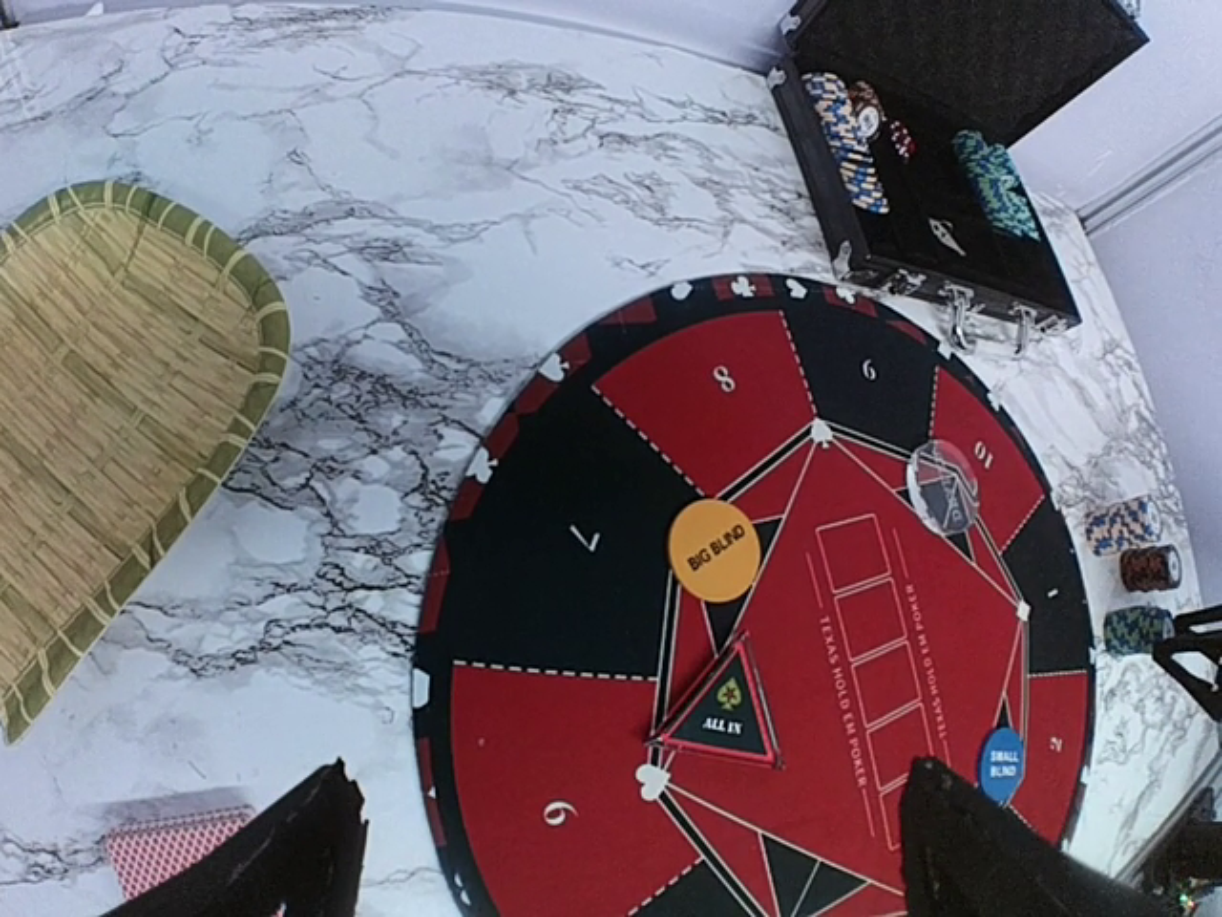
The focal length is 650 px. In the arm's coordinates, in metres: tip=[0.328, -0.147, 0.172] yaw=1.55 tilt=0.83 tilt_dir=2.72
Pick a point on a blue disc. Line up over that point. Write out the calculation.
Blue disc: pixel (1003, 759)
Spot straight below the gripper: (470, 726)
Error right in the image ≈ 0.321 m
Error up in the image ≈ -0.050 m
Image right, in the arm's axes = (cos(yaw), sin(yaw)) = (cos(1.55), sin(1.55)) = (0.021, 1.000)
Image up, in the arm's axes = (-sin(yaw), cos(yaw)) = (-1.000, 0.021)
Move = error right * image right + error up * image up = 0.321 * (0.021, 1.000) + (-0.050) * (-1.000, 0.021) = (0.057, 0.320) m
Target = tip + move = (0.328, -0.147) + (0.057, 0.320) = (0.385, 0.173) m
Length of the move = sqrt(0.057^2 + 0.320^2) = 0.325 m
Already lined up (within 0.02 m)? 0.325 >= 0.02, so no
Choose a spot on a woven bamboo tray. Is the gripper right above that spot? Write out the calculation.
Woven bamboo tray: pixel (142, 325)
Spot straight below the gripper: (470, 726)
Error right in the image ≈ -0.159 m
Error up in the image ≈ 0.152 m
Image right, in the arm's axes = (cos(yaw), sin(yaw)) = (cos(1.55), sin(1.55)) = (0.021, 1.000)
Image up, in the arm's axes = (-sin(yaw), cos(yaw)) = (-1.000, 0.021)
Move = error right * image right + error up * image up = -0.159 * (0.021, 1.000) + 0.152 * (-1.000, 0.021) = (-0.155, -0.156) m
Target = tip + move = (0.328, -0.147) + (-0.155, -0.156) = (0.173, -0.303) m
Length of the move = sqrt((-0.155)^2 + (-0.156)^2) = 0.220 m
Lined up (within 0.02 m)? 0.220 >= 0.02, so no
